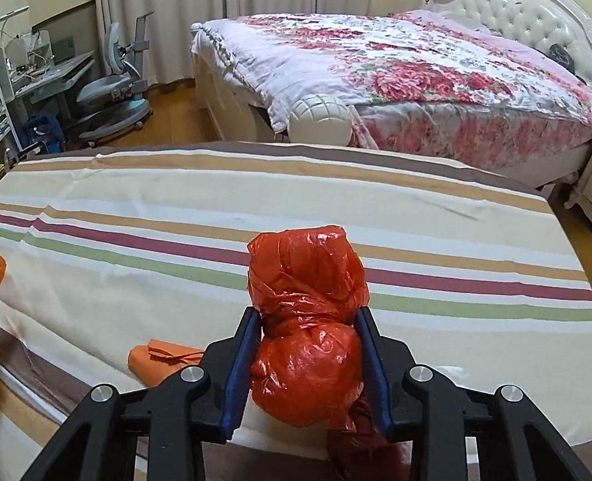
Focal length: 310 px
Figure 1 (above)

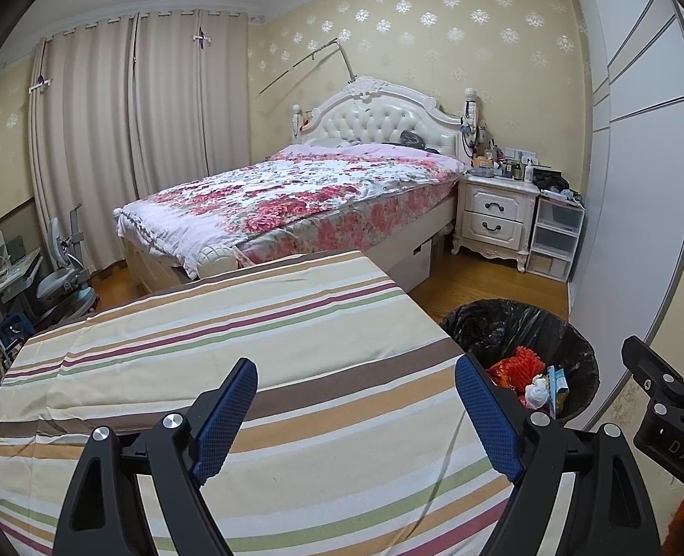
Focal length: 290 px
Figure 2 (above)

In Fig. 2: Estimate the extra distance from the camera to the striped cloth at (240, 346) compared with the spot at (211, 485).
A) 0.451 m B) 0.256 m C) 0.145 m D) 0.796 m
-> C
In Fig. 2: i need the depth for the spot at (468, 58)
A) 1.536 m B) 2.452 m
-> A
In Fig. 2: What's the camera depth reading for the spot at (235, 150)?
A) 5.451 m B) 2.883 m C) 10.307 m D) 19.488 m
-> B
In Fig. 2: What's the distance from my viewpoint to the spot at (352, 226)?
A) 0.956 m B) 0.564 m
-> A
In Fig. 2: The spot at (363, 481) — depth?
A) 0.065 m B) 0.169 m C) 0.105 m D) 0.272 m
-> B
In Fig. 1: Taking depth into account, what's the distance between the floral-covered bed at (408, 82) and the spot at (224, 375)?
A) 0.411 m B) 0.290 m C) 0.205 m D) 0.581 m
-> D
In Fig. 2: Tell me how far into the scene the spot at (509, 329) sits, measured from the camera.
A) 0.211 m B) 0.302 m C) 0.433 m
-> C
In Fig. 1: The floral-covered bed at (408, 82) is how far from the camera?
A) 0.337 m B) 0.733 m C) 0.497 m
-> C
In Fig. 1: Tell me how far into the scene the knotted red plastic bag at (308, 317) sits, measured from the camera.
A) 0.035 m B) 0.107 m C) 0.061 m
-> B
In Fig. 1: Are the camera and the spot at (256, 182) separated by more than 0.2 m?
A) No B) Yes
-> B
